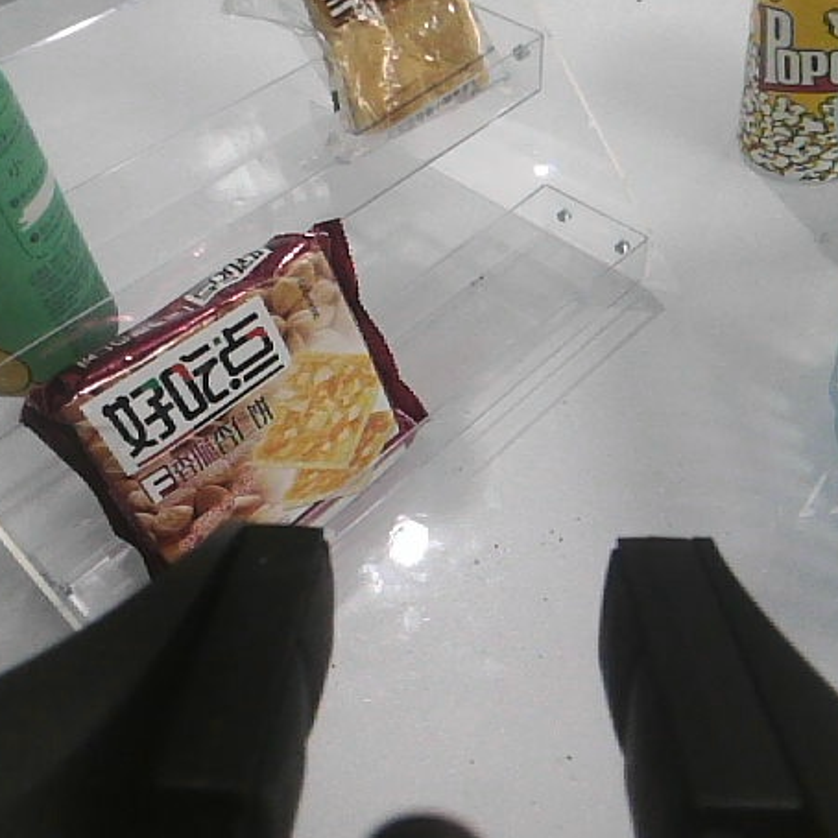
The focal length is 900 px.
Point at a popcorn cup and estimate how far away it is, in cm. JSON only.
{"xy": [809, 26], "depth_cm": 50.3}
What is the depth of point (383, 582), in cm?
41.6
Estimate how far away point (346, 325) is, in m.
0.40
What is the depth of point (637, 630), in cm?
9.5
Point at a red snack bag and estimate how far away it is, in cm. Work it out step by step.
Position in the image: (255, 401)
Edges: (101, 501), (374, 325)
Size in the image = √((374 − 101)² + (501 − 325)²) = 325 px
True size ≈ 13.7 cm
Depth = focal length × true size / size in the image = 900 × 13.7 / 325 = 37.9 cm
